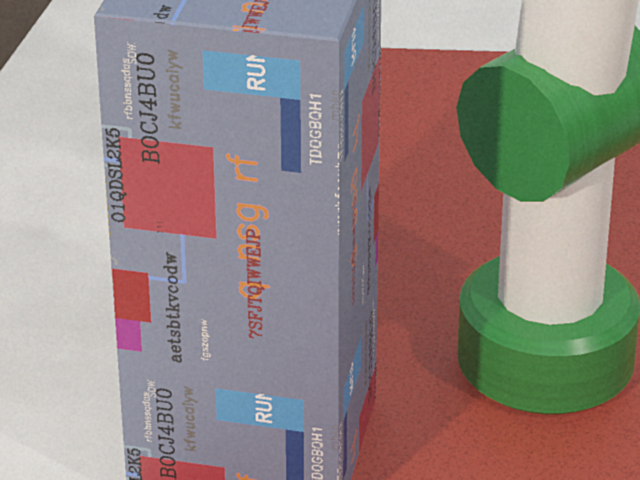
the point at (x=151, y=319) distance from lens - 0.755 metres
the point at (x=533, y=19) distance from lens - 0.761 metres
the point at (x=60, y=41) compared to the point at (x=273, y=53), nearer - the point at (x=273, y=53)
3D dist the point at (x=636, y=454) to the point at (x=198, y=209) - 0.204 metres
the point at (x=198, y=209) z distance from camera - 0.725 metres
